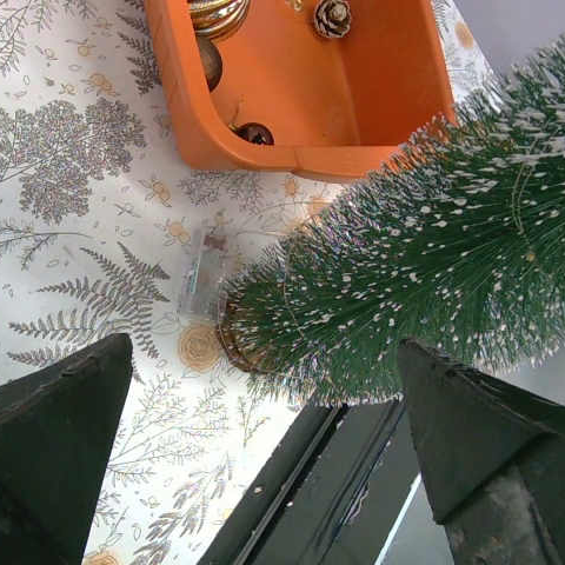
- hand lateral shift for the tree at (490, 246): right by 8 cm
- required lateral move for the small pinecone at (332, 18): right
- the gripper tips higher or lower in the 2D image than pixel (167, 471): higher
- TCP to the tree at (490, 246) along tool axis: 3 cm
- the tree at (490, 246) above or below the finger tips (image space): above
